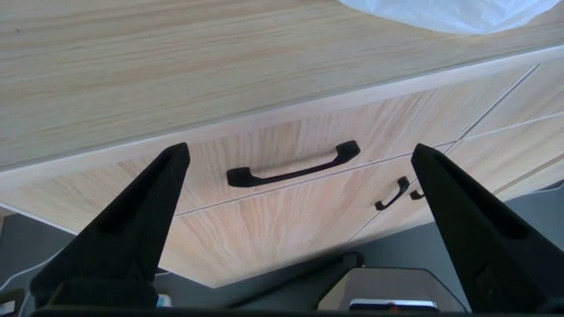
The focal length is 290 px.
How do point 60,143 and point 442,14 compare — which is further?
point 442,14

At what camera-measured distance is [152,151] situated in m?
0.188

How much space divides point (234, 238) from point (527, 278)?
39.6cm

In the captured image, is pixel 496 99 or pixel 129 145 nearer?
pixel 129 145

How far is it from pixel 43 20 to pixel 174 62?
0.346 ft

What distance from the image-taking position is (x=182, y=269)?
0.503 metres

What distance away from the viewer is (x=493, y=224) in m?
0.083

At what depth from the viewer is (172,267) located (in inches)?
18.86

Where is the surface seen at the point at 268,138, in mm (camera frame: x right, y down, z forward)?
(-9, -16, 212)

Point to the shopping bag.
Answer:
(441, 11)

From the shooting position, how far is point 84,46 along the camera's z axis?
200mm

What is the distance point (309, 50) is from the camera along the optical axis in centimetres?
20.7

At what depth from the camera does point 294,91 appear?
193mm

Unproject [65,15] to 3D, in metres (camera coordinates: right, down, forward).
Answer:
(-0.159, -0.107, 0.213)

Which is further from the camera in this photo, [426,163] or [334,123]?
[334,123]

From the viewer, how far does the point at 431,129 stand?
0.958 feet

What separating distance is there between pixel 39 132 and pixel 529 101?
0.431 meters

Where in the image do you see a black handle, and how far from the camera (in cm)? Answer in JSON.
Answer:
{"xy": [297, 173], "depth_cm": 25.1}

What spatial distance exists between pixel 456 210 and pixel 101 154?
0.186m
